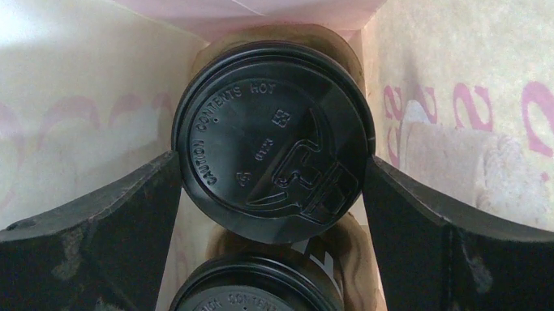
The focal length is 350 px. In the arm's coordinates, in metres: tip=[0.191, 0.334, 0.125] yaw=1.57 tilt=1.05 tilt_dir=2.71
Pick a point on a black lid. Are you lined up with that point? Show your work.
Black lid: at (273, 136)
Going straight down, the gripper lands at: (270, 163)
Gap right in the picture ~ -0.003 m
Gap up in the picture ~ 0.012 m
Picture right, in the arm's axes = (cos(yaw), sin(yaw)) = (cos(1.57), sin(1.57)) = (0.001, 1.000)
Picture up, in the arm's axes = (-sin(yaw), cos(yaw)) = (-1.000, 0.001)
Move = gap right * picture right + gap up * picture up = -0.003 * (0.001, 1.000) + 0.012 * (-1.000, 0.001) = (-0.012, -0.003) m
New position = tip + move = (0.191, 0.334) + (-0.012, -0.003) = (0.179, 0.331) m
Distance to move = sqrt((-0.012)**2 + (-0.003)**2) = 0.012 m
Lined up (within 0.02 m)? 0.012 < 0.02, so yes
